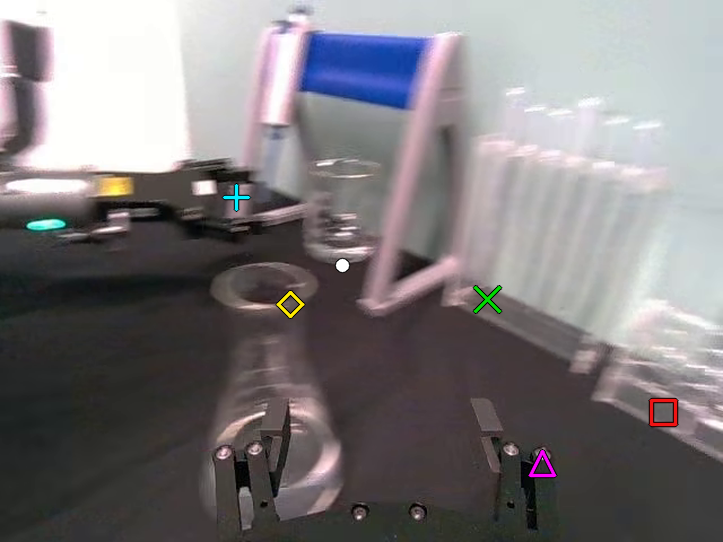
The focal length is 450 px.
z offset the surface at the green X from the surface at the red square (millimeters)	150
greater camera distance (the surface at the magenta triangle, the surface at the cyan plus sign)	surface at the cyan plus sign
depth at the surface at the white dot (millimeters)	578
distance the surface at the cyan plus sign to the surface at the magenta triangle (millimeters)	574
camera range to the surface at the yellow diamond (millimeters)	225
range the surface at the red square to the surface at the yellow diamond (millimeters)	333
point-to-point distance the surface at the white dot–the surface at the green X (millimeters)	185
